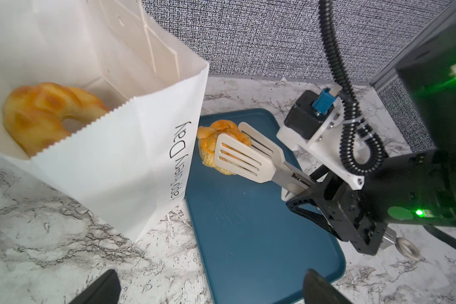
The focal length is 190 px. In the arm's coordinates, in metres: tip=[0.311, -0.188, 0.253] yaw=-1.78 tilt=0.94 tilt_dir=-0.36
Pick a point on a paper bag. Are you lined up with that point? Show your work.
Paper bag: at (112, 163)
Where the gripper would land if it went straight down: (178, 274)
Offset right in the image ≈ -0.059 m
Offset up in the image ≈ 0.063 m
Image right, in the arm's axes = (cos(yaw), sin(yaw)) = (cos(-1.78), sin(-1.78)) = (-0.208, -0.978)
Image up, in the arm's axes = (-sin(yaw), cos(yaw)) = (0.978, -0.208)
Move = offset right × image right + offset up × image up = -0.059 × (-0.208, -0.978) + 0.063 × (0.978, -0.208) = (0.074, 0.045) m
Goal = tip + move = (0.311, -0.188) + (0.074, 0.045) = (0.385, -0.143) m
Distance to move = √(0.074² + 0.045²) = 0.087 m
Lined up (within 0.02 m)? 0.087 ≥ 0.02, so no
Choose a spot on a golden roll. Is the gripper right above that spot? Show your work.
Golden roll: at (212, 143)
Where the gripper would land if it went straight down: (178, 274)
Offset right in the image ≈ 0.032 m
Offset up in the image ≈ 0.161 m
Image right, in the arm's axes = (cos(yaw), sin(yaw)) = (cos(-1.78), sin(-1.78)) = (-0.208, -0.978)
Image up, in the arm's axes = (-sin(yaw), cos(yaw)) = (0.978, -0.208)
Move = offset right × image right + offset up × image up = 0.032 × (-0.208, -0.978) + 0.161 × (0.978, -0.208) = (0.151, -0.065) m
Goal = tip + move = (0.311, -0.188) + (0.151, -0.065) = (0.462, -0.253) m
Distance to move = √(0.151² + (-0.065)²) = 0.164 m
Lined up (within 0.02 m)? 0.164 ≥ 0.02, so no
